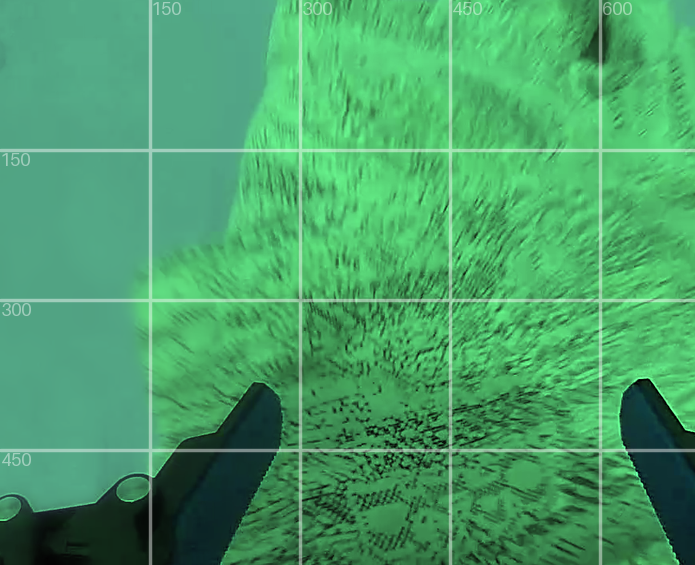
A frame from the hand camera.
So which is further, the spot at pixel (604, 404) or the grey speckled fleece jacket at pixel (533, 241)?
the grey speckled fleece jacket at pixel (533, 241)

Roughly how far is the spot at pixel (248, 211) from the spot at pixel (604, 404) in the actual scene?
17.4 centimeters

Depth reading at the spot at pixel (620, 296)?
20.1 centimeters

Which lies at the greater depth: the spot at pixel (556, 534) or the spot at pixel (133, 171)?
the spot at pixel (133, 171)

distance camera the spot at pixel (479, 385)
18.5 centimeters

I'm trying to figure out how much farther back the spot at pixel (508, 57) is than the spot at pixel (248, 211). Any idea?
6.1 centimeters

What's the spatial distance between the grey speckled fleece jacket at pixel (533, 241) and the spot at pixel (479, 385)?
7.1 centimeters

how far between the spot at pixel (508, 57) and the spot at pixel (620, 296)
17.2 centimeters

